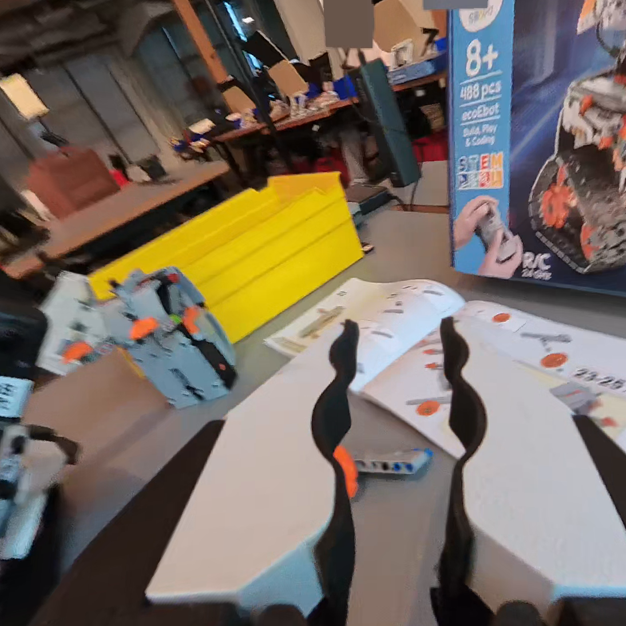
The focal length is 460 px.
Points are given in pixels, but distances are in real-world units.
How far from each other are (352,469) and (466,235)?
0.22 m

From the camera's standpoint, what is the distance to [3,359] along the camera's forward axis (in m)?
0.37

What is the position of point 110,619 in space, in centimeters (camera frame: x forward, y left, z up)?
(6.2, 2.5, -4.0)

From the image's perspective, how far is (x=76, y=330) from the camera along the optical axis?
5.263ft

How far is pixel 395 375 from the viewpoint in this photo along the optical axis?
320 mm

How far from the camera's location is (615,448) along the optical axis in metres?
0.07

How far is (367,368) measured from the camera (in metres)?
0.35

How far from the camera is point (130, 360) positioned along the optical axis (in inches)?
18.76

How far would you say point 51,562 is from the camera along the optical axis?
1.118 ft

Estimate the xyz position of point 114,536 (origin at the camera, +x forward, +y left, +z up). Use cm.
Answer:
(7.5, 2.9, -3.5)

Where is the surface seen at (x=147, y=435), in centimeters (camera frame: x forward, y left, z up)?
(45.4, 14.3, -11.8)

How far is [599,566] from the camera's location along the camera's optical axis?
55 millimetres

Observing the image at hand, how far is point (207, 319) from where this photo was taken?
0.46m
